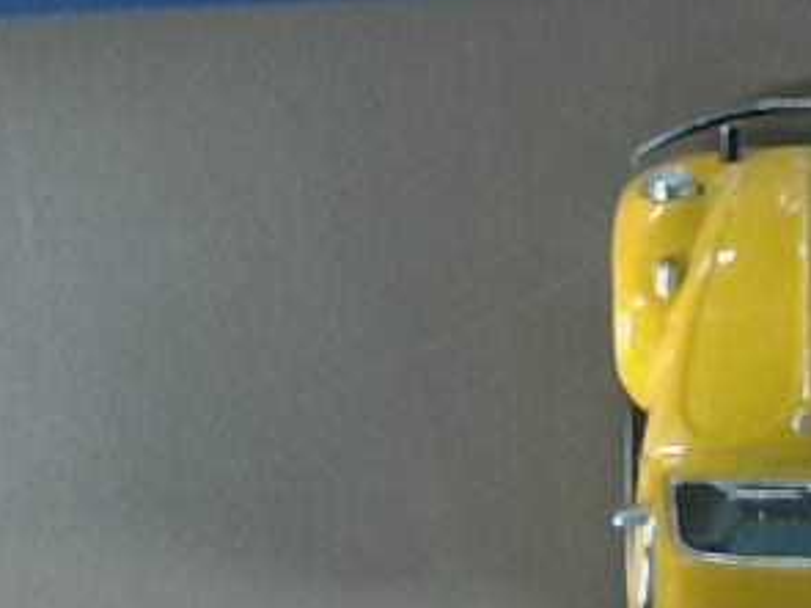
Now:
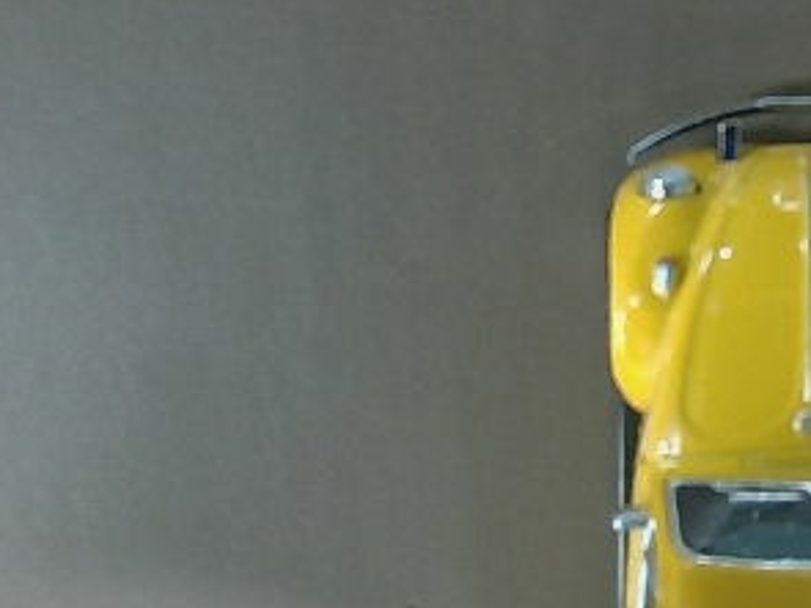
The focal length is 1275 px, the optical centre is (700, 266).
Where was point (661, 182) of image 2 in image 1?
moved
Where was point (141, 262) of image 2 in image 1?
out of view
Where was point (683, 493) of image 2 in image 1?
moved
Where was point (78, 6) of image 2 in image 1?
[209, 540]
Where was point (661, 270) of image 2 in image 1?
moved
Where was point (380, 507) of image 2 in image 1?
out of view
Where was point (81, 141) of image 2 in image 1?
out of view
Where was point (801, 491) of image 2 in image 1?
moved
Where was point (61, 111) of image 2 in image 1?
out of view
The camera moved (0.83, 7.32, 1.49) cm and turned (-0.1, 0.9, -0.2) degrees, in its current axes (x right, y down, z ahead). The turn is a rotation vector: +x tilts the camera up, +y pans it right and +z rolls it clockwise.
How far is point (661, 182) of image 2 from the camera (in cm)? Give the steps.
Match in image 1: it moved, so can't triangulate
Depth ≈ 15.8 cm
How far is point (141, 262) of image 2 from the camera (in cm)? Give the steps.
Match in image 1: out of view, so can't triangulate
Depth ≈ 17.3 cm
